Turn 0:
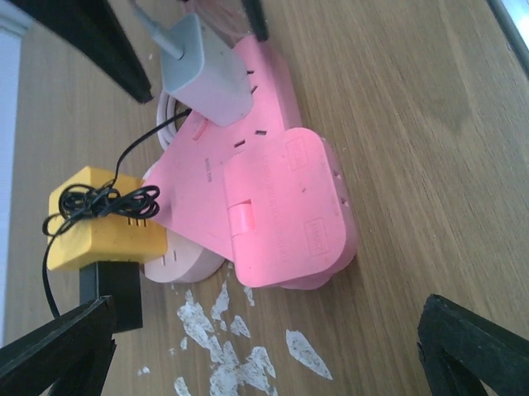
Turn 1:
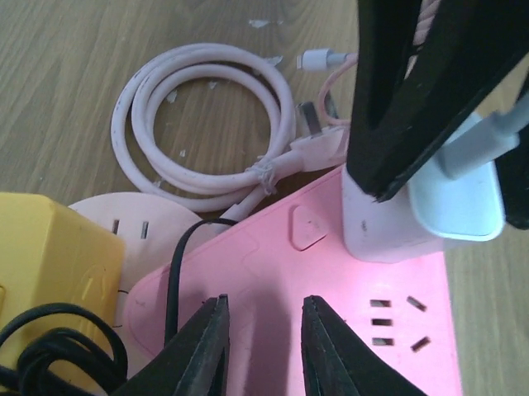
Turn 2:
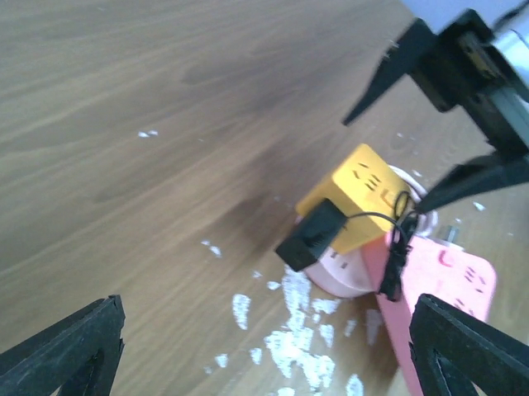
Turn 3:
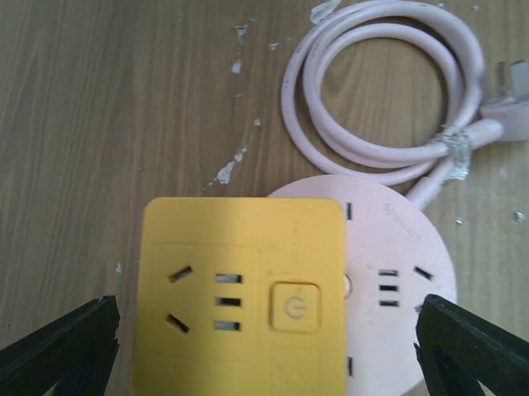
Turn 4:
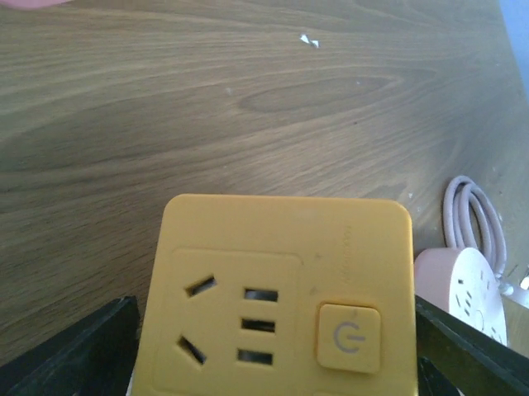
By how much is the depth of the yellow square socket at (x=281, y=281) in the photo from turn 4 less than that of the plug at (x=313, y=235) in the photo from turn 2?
0.158 meters.

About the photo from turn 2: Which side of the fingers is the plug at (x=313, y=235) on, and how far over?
Right: 0.035 meters.

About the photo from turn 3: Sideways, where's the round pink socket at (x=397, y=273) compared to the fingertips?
Right: 0.056 meters.

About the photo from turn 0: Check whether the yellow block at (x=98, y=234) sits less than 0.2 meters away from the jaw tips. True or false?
True.

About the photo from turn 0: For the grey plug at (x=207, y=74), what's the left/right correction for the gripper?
Left: 0.027 meters.

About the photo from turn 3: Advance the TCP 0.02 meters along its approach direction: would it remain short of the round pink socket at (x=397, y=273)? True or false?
True.

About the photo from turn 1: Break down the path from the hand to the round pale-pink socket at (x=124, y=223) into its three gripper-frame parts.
Left: 0.061 meters, up: 0.003 meters and forward: 0.052 meters.

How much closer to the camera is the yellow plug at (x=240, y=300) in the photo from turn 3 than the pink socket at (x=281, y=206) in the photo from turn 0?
0.051 meters.

